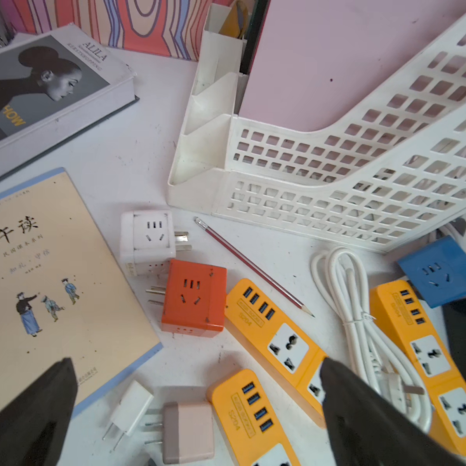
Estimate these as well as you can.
Measure the sideways offset of the beige booklet near (44, 301) from the jaws. Reply in plain English. The TCP must translate sideways to align with the beige booklet near (44, 301), by 0.164 metres to the left.
how far do I still have to push forward to be even with the beige booklet near (44, 301)
Reply in plain English. The axial distance from the jaws to the beige booklet near (44, 301) is 0.158 metres.
